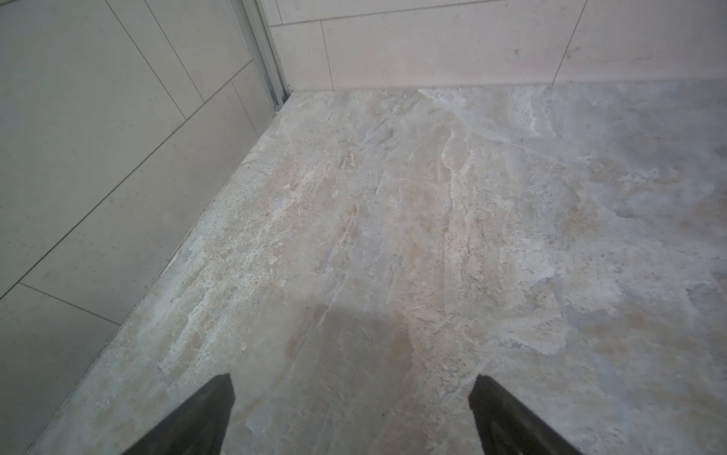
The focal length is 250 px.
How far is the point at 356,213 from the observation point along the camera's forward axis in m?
0.23

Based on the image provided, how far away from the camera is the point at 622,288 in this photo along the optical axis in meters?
0.16

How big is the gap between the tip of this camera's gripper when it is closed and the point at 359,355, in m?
0.07

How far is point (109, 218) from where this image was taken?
0.23m

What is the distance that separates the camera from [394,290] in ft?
0.61

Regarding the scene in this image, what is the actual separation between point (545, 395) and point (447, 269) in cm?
8.5

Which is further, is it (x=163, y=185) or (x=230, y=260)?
(x=163, y=185)

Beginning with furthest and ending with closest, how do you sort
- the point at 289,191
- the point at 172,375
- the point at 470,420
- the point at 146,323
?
1. the point at 289,191
2. the point at 146,323
3. the point at 172,375
4. the point at 470,420

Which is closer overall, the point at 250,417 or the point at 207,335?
the point at 250,417

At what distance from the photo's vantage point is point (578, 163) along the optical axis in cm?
22.8

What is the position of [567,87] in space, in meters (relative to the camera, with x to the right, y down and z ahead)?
(0.251, -0.165, 0.300)

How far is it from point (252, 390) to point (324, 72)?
0.39 meters

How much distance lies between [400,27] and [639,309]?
348 mm

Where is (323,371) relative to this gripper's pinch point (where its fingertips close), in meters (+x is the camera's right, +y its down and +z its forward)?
(-0.019, 0.030, 0.069)

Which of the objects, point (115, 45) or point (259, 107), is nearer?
point (115, 45)

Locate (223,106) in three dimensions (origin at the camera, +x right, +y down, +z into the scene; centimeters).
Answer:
(-17.0, -15.8, 32.9)

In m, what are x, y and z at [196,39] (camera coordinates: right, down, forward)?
(-0.181, -0.211, 0.290)

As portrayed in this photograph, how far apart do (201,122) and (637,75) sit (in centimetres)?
50.0

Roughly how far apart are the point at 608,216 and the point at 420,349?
0.18 meters

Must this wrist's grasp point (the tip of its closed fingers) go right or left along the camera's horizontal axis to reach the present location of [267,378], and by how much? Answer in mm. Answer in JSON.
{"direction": "left", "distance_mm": 56}

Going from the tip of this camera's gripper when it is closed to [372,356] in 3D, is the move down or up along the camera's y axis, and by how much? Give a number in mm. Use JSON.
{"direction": "down", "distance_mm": 21}

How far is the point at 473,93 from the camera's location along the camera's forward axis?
0.33 meters

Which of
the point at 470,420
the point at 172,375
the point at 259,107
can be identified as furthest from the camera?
the point at 259,107

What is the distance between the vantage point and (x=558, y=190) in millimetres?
214

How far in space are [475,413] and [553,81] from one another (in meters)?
0.37

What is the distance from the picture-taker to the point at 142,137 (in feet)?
0.82

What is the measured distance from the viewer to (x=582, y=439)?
4.98 inches
